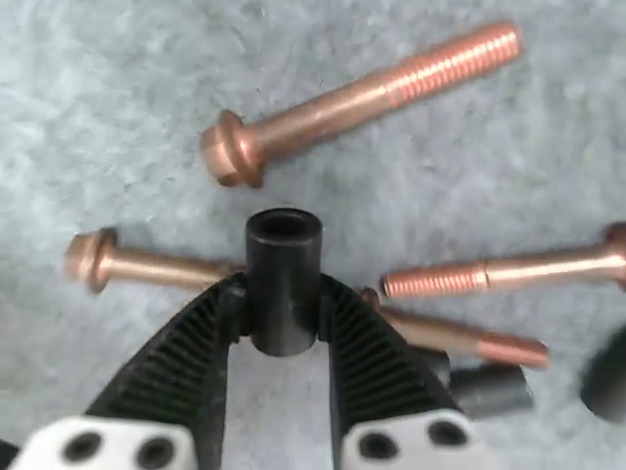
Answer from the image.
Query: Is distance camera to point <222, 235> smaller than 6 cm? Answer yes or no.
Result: No.
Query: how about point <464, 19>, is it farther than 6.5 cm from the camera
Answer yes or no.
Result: Yes.
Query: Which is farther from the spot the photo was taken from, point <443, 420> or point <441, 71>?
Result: Point <441, 71> lies farther out.
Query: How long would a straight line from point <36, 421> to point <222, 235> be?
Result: I get 14.5 cm.
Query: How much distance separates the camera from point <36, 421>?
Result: The camera is 20.3 cm from point <36, 421>.
